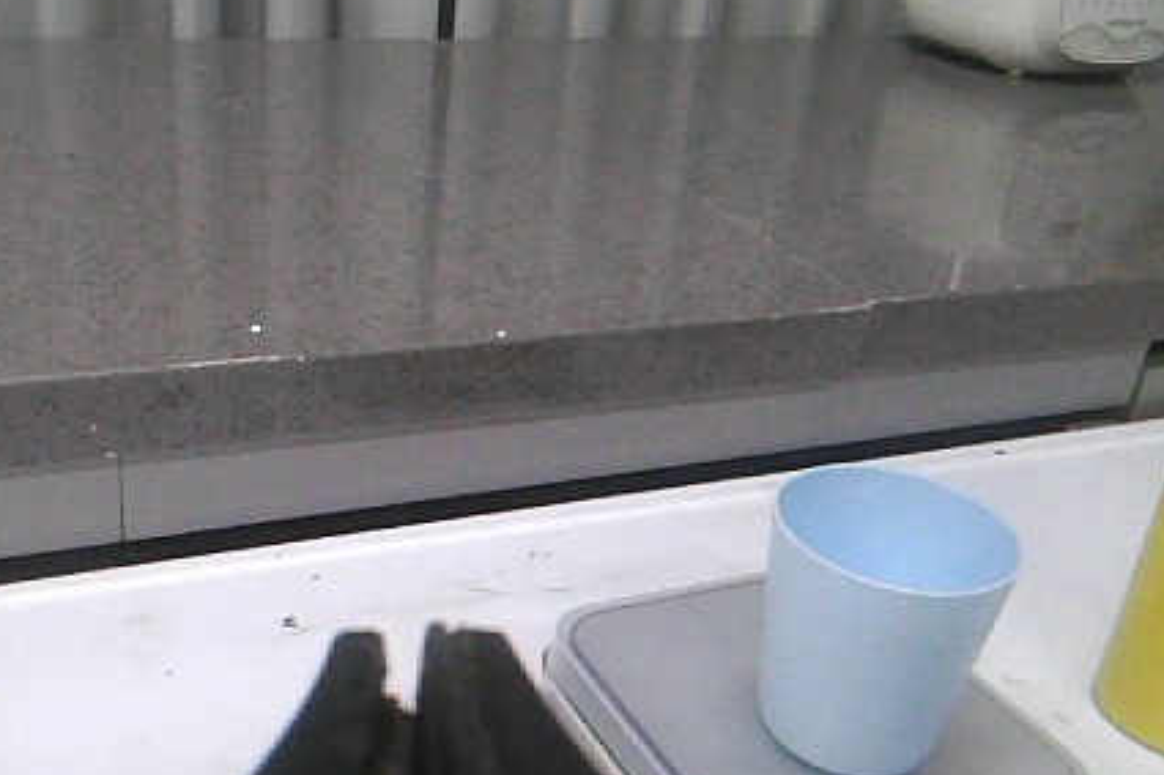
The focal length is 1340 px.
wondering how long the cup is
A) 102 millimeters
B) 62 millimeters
A
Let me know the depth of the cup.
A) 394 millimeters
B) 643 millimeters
A
